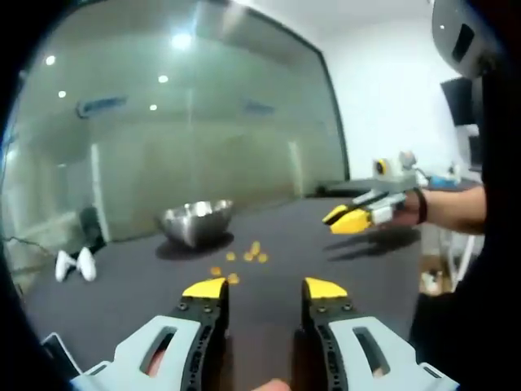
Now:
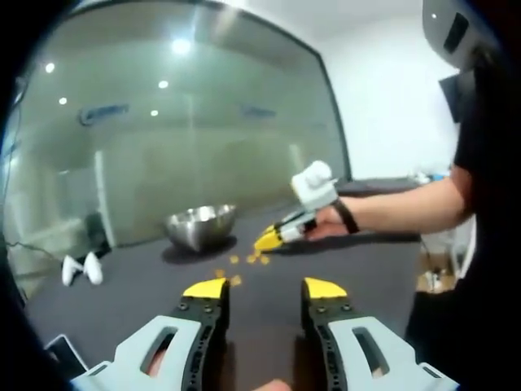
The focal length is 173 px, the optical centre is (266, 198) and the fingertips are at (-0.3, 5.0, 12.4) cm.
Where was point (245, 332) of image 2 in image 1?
[244, 330]
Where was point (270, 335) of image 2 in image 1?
[270, 337]
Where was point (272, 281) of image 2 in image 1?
[271, 280]
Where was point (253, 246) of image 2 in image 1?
[250, 243]
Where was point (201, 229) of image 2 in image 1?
[197, 224]
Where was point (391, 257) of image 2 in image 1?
[393, 257]
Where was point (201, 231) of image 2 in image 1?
[197, 227]
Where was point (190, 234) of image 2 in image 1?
[186, 229]
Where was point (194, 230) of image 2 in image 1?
[190, 226]
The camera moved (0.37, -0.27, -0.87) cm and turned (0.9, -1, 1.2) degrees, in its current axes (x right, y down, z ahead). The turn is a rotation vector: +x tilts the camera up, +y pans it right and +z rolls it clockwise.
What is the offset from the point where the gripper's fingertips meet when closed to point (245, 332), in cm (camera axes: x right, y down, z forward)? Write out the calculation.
In image 1: (244, 330)
Lens distortion: too large to triangulate
Depth ≈ 13.9 cm
Right of the camera ≈ -2.2 cm
Down from the camera ≈ 14.0 cm
From the fingertips = (right, down, depth) − fingertips = (-2.2, 14.0, 13.9) − (-0.3, 5.0, 12.4) = (-1.9, 9.0, 1.5) cm
Between the fingers? no
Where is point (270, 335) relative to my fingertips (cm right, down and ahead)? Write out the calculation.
In image 1: (270, 337)
Lens distortion: too large to triangulate
Depth ≈ 13.3 cm
Right of the camera ≈ 0.5 cm
Down from the camera ≈ 13.7 cm
From the fingertips = (right, down, depth) − fingertips = (0.5, 13.7, 13.3) − (-0.3, 5.0, 12.4) = (0.8, 8.7, 0.9) cm
Between the fingers? no
